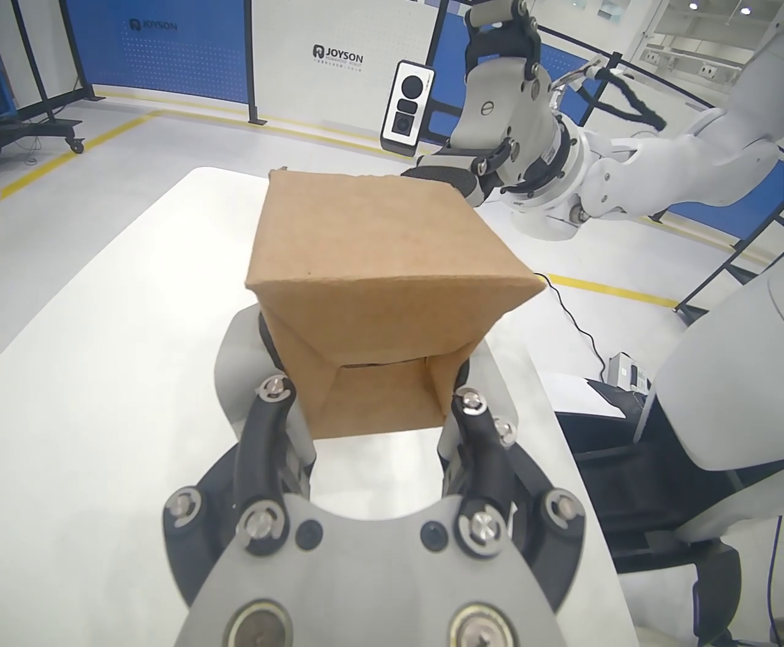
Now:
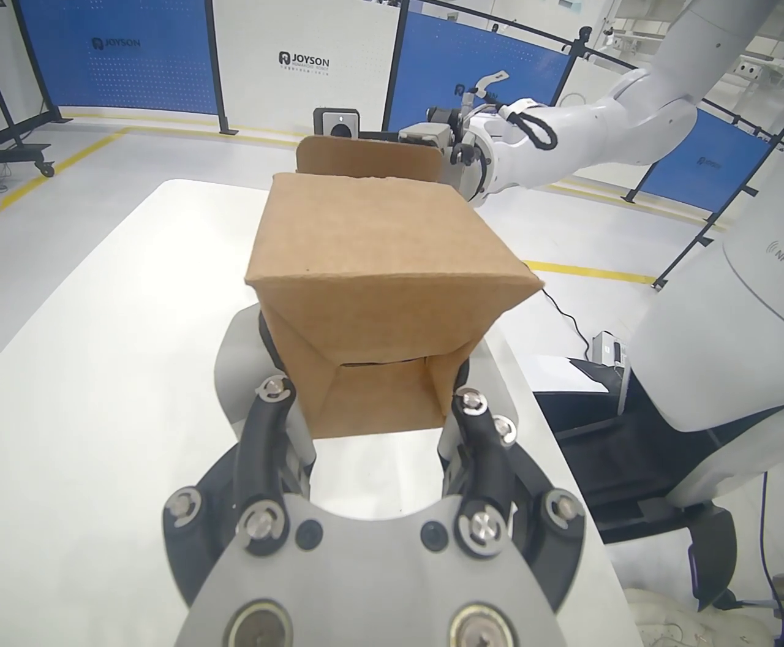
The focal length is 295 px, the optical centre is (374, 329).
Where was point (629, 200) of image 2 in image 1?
[656, 219]
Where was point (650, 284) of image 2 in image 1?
[671, 308]
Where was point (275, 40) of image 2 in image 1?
[310, 33]
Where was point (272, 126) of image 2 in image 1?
[300, 119]
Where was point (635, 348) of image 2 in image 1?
[664, 378]
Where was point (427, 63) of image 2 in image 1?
[462, 65]
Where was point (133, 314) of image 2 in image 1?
[157, 302]
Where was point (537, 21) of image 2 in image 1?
[577, 30]
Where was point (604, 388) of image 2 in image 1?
[621, 413]
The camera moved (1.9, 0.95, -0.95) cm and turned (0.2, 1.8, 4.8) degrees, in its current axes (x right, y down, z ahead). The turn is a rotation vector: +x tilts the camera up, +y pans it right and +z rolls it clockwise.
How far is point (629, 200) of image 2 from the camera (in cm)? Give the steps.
In image 1: (656, 219)
Lens distortion: too large to triangulate
Depth by eye ≈ 305.2 cm
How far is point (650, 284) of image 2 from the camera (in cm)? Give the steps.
In image 1: (671, 308)
Lens distortion: too large to triangulate
Depth by eye ≈ 190.9 cm
